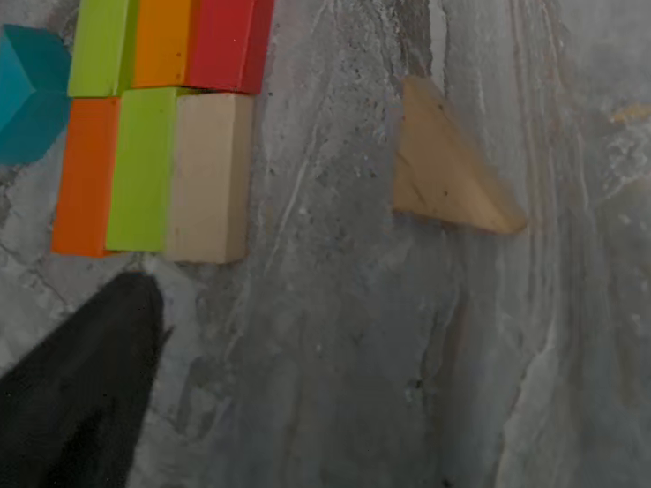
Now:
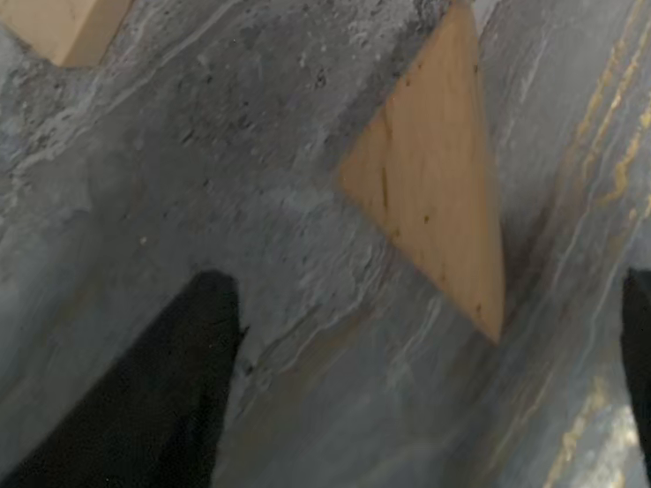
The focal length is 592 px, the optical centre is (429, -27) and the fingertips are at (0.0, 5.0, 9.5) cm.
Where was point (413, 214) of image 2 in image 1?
[438, 194]
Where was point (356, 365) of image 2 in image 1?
[476, 336]
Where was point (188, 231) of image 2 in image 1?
[343, 322]
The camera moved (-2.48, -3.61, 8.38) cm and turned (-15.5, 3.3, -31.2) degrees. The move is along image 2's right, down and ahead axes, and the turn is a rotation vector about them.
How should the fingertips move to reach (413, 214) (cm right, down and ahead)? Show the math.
Same point in image 1: (438, 194)
Lens distortion: small
Without the rotation = (438, 194) rotated by (15.5, -3.3, 31.2) degrees = (337, -2)
Disparity in y = -2 - 214 = -216 px
Pixels from centre = -2 - (-27) = 25 px
Depth = (focal length * move down - pixels from centre * move ahead) / disparity = (592 * (-3.61) - 25 * 8.38) / (-216) = (-2137.12 - 209.5) / (-216) = -2346.62 / (-216) = 10.9 cm
Right of the camera ≈ -0.3 cm
Down from the camera ≈ 4.2 cm
From the fingertips = (right, down, depth) - fingertips = (-0.3, 4.2, 10.9) - (0.0, 5.0, 9.5) = (-0.3, -0.8, 1.4) cm
Would the fingertips close on that exact spot? no
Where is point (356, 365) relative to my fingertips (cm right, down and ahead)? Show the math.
Same point in image 1: (476, 336)
Lens distortion: small
Without the rotation = (476, 336) rotated by (15.5, -3.3, 31.2) degrees = (306, 118)
Disparity in y = 118 - 365 = -247 px
Pixels from centre = 118 - (-27) = 145 px
Depth = (focal length * move down - pixels from centre * move ahead) / disparity = (592 * (-3.61) - 145 * 8.38) / (-247) = (-2137.12 - 1215.1) / (-247) = -3352.22 / (-247) = 13.6 cm
Right of the camera ≈ -1.7 cm
Down from the camera ≈ 8.5 cm
From the fingertips = (right, down, depth) - fingertips = (-1.7, 8.5, 13.6) - (0.0, 5.0, 9.5) = (-1.7, 3.5, 4.1) cm
Would the fingertips close on that exact spot? no
